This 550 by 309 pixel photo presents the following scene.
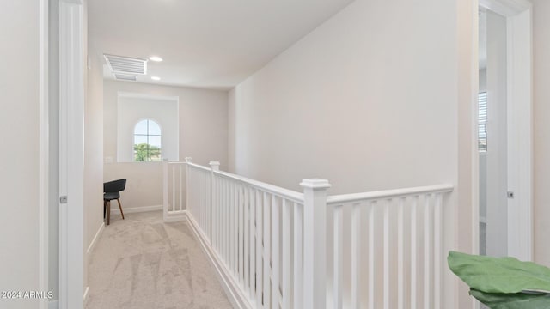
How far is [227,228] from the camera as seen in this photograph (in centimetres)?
227

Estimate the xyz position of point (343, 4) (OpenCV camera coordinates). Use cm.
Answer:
(57, -126, 221)

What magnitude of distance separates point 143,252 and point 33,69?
2.44 metres

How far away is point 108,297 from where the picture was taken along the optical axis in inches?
80.4

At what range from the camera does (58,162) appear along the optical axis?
164 cm

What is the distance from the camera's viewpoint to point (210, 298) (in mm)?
2061

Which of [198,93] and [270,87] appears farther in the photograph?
[198,93]

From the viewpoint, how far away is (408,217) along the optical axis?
1.65 metres

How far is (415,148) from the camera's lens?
5.40 ft

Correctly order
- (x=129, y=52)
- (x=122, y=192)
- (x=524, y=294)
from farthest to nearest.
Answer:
(x=122, y=192), (x=129, y=52), (x=524, y=294)

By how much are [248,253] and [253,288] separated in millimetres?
236

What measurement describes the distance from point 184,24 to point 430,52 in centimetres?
216

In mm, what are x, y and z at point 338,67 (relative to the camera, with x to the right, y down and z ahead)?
(555, -767, 2312)

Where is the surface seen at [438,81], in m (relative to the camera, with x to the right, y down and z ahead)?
(0.94, -0.42, 1.51)

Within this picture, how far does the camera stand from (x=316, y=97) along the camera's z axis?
2.62 metres

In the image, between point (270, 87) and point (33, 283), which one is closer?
point (33, 283)

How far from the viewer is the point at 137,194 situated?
488 cm

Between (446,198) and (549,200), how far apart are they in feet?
2.91

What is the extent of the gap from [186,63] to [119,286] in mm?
2844

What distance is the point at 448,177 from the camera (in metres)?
1.46

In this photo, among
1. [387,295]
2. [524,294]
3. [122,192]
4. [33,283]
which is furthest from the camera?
[122,192]

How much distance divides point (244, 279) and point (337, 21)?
2264mm

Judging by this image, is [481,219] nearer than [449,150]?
No
